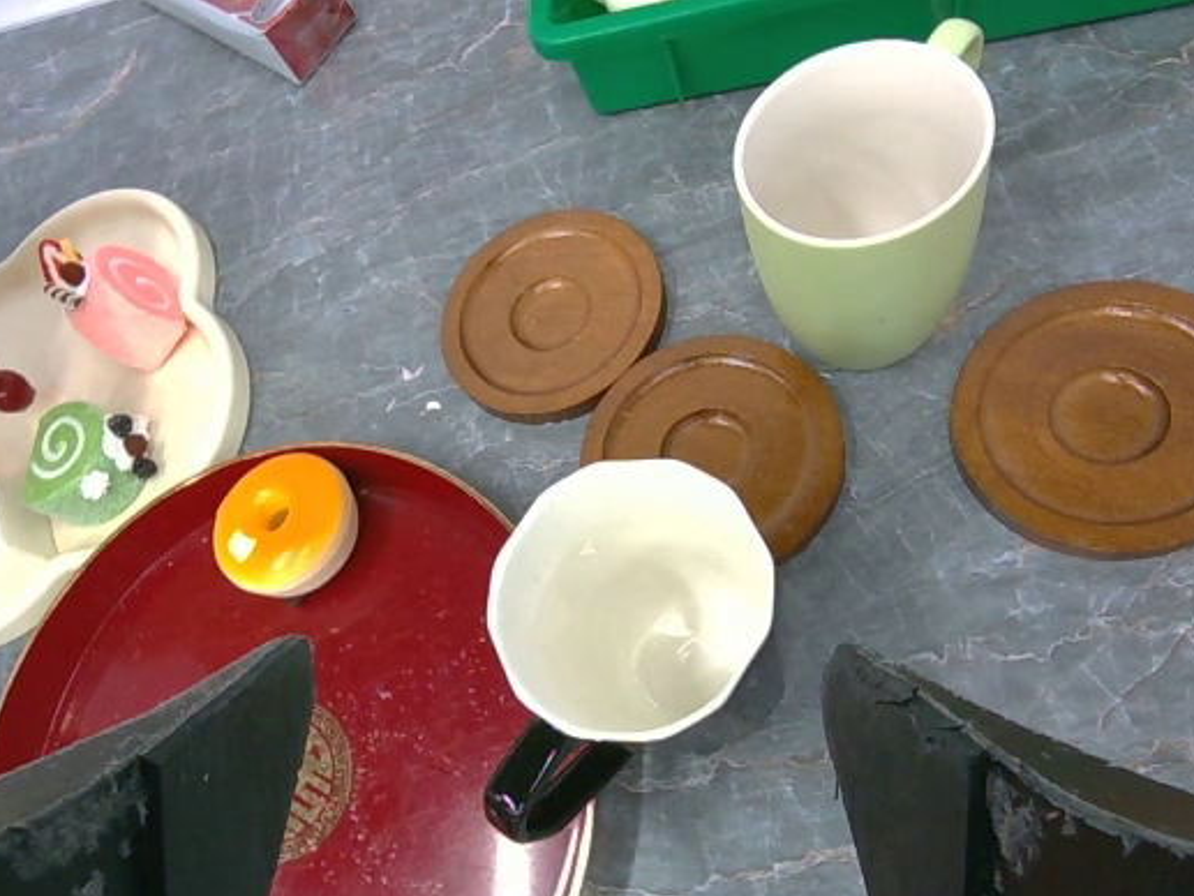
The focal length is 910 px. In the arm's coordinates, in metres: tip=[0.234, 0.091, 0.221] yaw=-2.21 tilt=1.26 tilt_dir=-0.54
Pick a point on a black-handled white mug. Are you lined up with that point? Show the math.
Black-handled white mug: pixel (631, 603)
Going straight down, the gripper lands at: (746, 790)
Gap right in the picture ≈ -0.015 m
Gap up in the picture ≈ 0.044 m
Picture right, in the arm's axes = (cos(yaw), sin(yaw)) = (cos(-2.21), sin(-2.21)) = (-0.597, -0.803)
Picture up, in the arm's axes = (-sin(yaw), cos(yaw)) = (0.803, -0.597)
Move = gap right · picture right + gap up · picture up = -0.015 · (-0.597, -0.803) + 0.044 · (0.803, -0.597) = (0.044, -0.014) m
New position = tip + move = (0.234, 0.091) + (0.044, -0.014) = (0.278, 0.077) m
Distance to move = √(0.044² + (-0.014)²) = 0.046 m
Lined up (within 0.02 m)? 0.046 ≥ 0.02, so no
